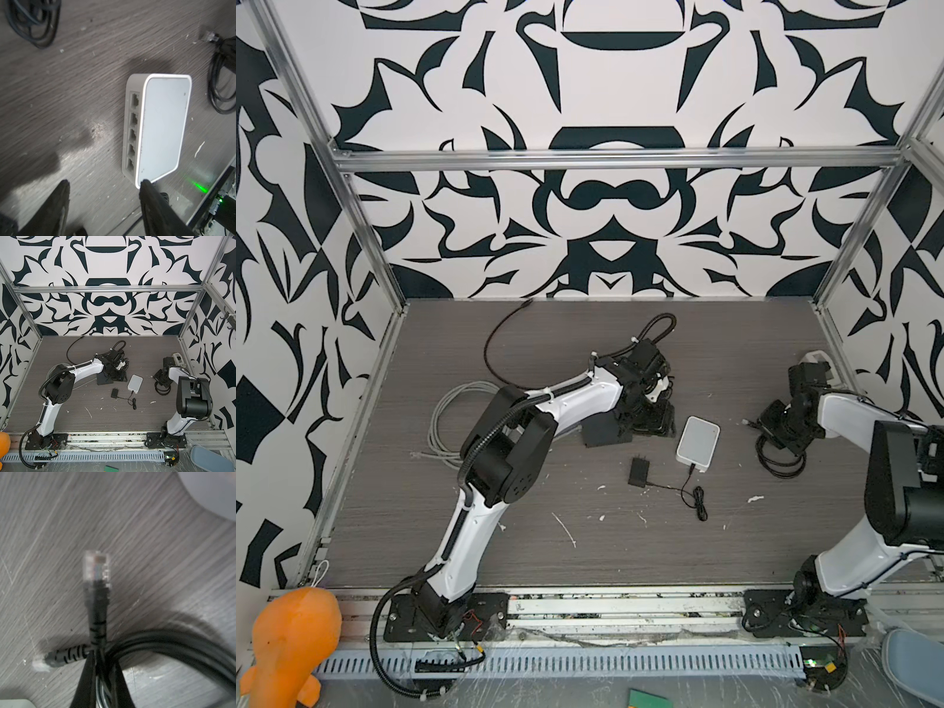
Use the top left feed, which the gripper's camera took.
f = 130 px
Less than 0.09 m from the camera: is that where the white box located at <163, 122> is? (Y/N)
N.

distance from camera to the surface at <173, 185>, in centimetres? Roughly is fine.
I'd estimate 23 cm.

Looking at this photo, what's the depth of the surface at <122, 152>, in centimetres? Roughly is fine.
Roughly 14 cm.

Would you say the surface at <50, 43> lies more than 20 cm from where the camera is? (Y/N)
N.

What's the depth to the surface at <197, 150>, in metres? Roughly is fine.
Around 0.25 m.

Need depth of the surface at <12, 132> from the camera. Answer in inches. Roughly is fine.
3 in, roughly.

